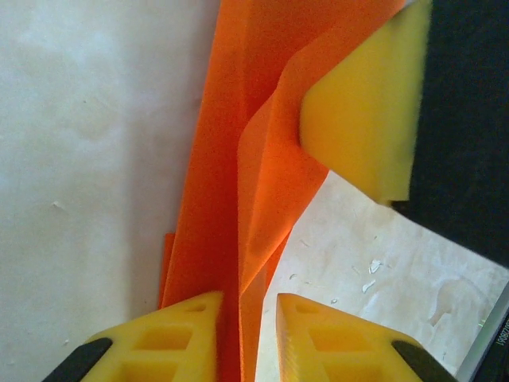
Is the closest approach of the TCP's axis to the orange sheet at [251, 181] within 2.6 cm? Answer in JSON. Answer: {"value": false}
